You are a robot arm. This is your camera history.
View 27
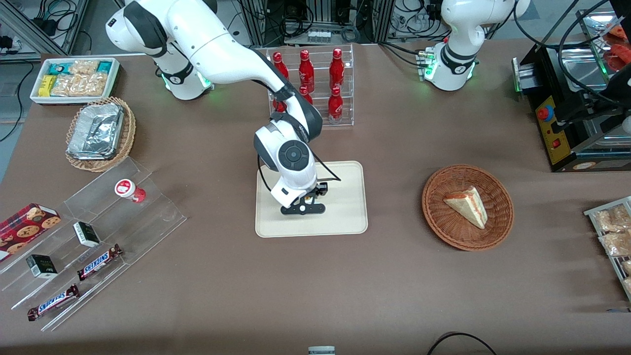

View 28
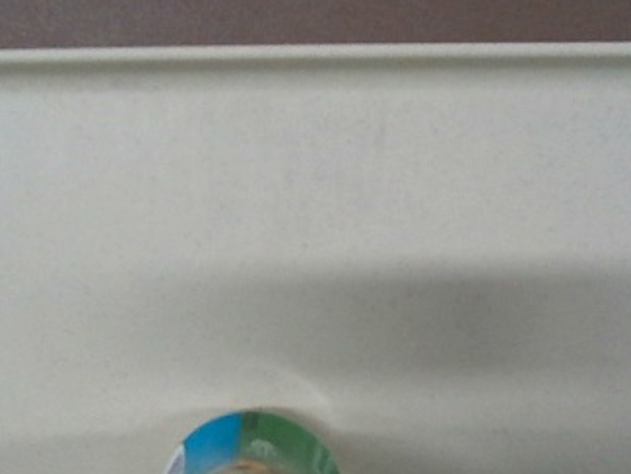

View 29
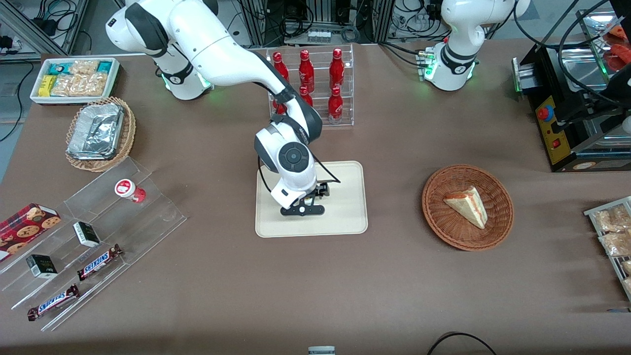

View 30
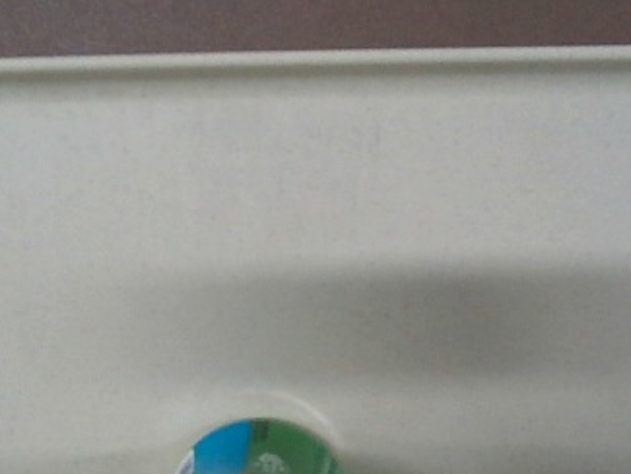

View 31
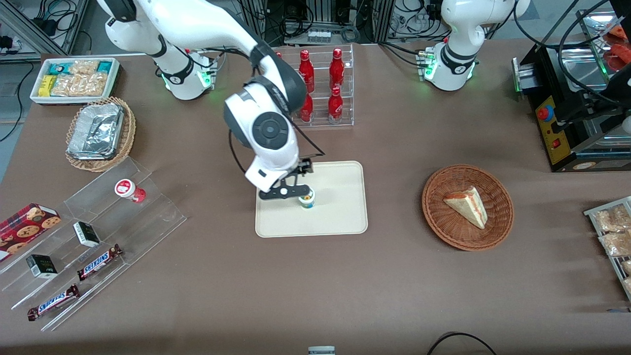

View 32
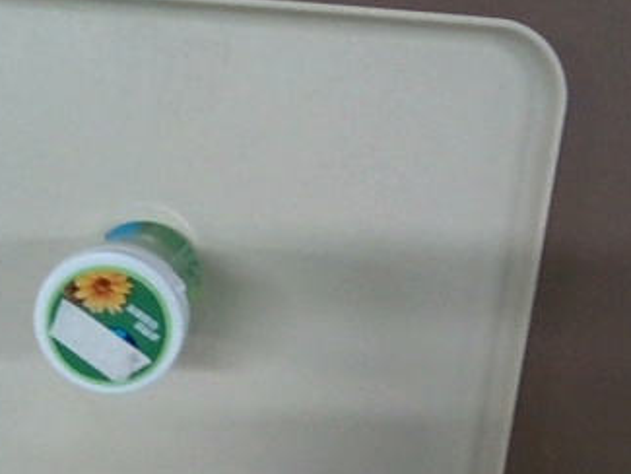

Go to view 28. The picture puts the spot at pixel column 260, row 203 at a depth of 0.210 m.
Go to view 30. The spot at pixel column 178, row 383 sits 0.209 m from the camera.
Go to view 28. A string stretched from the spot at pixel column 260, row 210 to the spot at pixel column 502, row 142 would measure 0.068 m.
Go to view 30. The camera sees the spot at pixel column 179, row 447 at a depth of 0.211 m.
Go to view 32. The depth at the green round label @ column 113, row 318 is 0.266 m.
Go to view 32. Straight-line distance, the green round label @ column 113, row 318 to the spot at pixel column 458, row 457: 0.200 m.
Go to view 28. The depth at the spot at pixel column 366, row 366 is 0.214 m.
